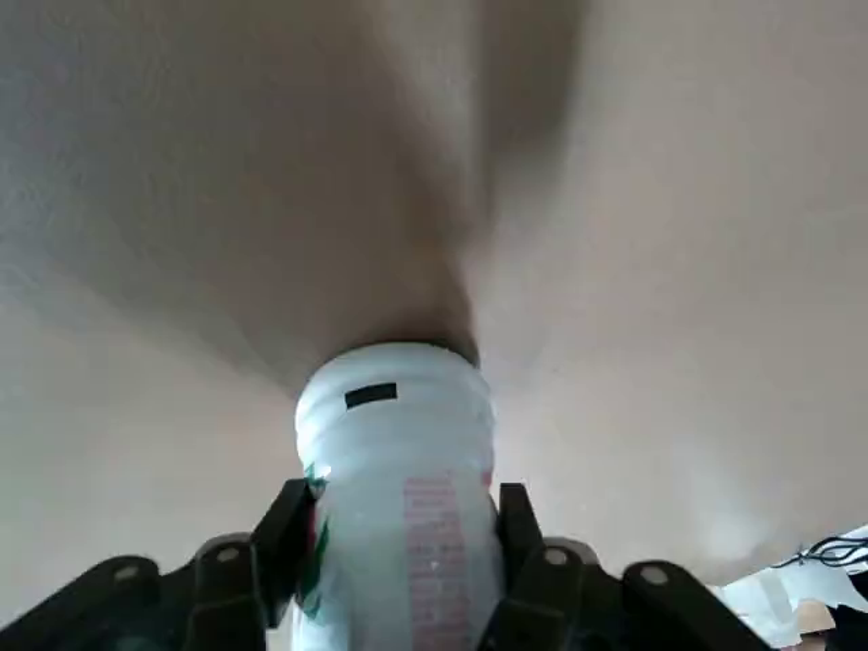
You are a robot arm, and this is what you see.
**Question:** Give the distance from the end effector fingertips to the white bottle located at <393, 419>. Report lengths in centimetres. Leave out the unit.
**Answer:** 3.1

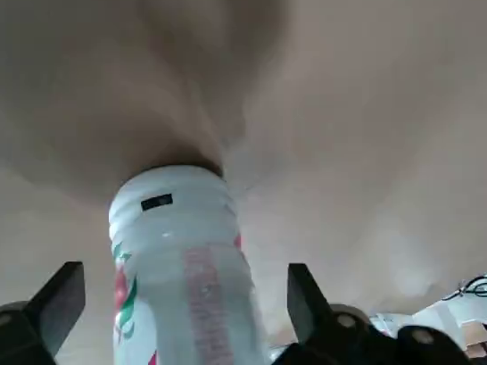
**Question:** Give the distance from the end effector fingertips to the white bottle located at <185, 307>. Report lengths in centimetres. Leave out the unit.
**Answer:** 3.0

